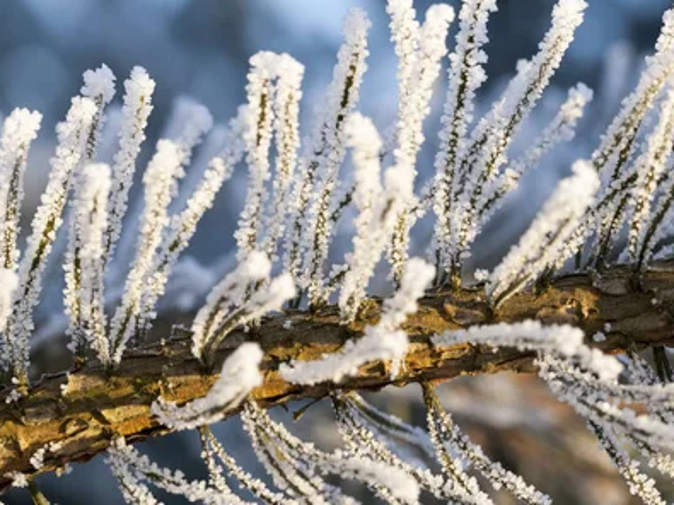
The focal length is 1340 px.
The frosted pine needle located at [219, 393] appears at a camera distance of 0.183 m.
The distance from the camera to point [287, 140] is 0.202 m.
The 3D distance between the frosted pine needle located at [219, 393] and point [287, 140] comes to 0.040 m.
